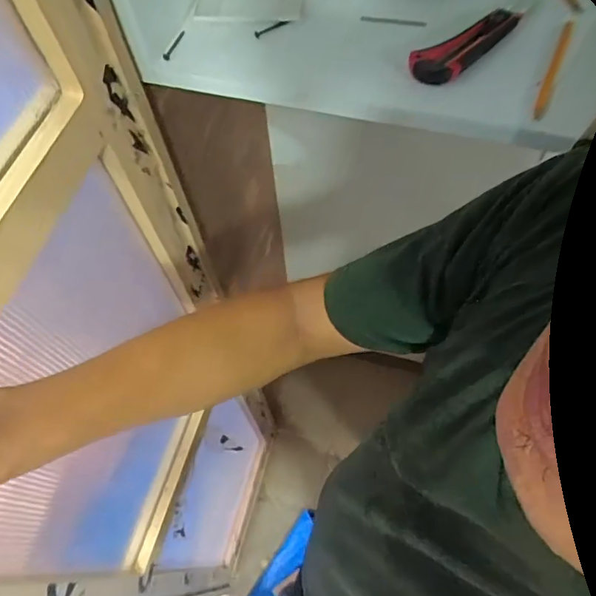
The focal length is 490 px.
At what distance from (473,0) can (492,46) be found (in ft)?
0.289

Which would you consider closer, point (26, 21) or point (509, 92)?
point (26, 21)

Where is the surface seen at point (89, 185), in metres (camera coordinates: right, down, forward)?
(-0.221, -0.119, 0.516)

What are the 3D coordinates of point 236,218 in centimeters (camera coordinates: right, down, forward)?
(-12.9, -16.7, 102.1)

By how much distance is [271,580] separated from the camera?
1411 millimetres

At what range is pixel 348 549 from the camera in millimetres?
354

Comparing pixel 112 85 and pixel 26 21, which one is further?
pixel 112 85

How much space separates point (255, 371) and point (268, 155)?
660mm

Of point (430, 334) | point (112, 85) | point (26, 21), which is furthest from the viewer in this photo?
point (112, 85)

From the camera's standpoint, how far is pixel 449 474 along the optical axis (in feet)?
0.879

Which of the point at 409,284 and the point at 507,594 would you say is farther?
the point at 409,284

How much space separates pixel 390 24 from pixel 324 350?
1.123ft

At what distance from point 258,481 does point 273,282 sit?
777 millimetres

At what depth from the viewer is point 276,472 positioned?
66.52 inches

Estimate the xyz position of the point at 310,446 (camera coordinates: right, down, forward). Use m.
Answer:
(0.043, 0.519, 1.705)

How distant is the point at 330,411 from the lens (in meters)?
1.737

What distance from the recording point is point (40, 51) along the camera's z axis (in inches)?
15.71

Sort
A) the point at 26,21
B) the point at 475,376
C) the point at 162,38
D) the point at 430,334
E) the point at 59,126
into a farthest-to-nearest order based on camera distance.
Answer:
the point at 162,38 > the point at 59,126 > the point at 26,21 > the point at 430,334 > the point at 475,376

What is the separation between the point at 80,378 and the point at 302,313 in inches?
6.97

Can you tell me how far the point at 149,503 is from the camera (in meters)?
0.864

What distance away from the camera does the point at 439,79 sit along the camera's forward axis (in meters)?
0.450

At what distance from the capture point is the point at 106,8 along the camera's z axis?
0.424m

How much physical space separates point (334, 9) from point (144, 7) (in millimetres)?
521
